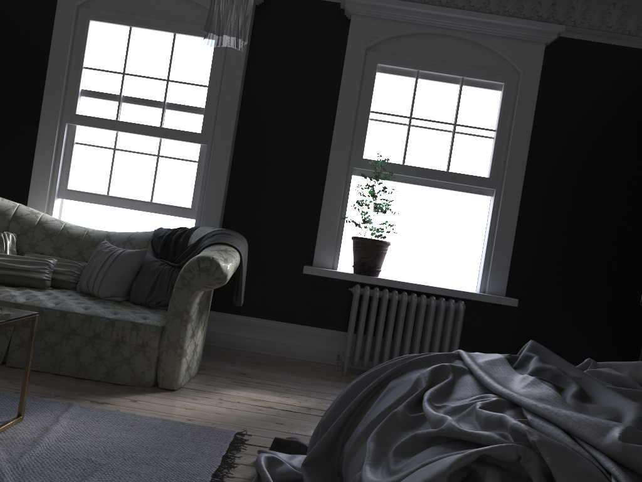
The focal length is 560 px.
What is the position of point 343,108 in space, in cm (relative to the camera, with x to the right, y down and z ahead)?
(22, -136, 524)

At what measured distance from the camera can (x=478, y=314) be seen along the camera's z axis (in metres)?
5.39

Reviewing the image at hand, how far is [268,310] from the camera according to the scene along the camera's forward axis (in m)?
5.41

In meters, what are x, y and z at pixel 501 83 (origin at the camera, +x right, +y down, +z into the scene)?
(1.71, -1.60, 5.26)

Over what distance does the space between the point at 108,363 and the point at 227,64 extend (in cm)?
298

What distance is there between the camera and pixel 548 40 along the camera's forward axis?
5181 millimetres

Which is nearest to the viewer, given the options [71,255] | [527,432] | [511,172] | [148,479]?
[527,432]

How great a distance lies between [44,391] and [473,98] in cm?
432

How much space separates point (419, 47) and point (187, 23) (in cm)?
223

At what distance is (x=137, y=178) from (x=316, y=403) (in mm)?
2871

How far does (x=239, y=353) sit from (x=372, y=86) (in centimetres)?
281

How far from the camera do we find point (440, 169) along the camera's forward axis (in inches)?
208

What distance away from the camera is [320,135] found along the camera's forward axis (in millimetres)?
5386

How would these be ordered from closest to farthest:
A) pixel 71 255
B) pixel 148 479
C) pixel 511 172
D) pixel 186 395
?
pixel 148 479 → pixel 186 395 → pixel 71 255 → pixel 511 172

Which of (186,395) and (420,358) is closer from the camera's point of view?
(420,358)

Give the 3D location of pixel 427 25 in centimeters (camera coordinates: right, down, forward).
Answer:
(100, -213, 523)

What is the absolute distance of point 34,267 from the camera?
14.1ft

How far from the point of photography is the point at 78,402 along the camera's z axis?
325 cm

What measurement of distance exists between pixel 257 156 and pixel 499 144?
231 centimetres

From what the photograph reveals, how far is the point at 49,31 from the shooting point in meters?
5.41

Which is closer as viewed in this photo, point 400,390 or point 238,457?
point 400,390

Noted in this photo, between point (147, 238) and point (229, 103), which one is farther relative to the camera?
point (229, 103)

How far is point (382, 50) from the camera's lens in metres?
5.28
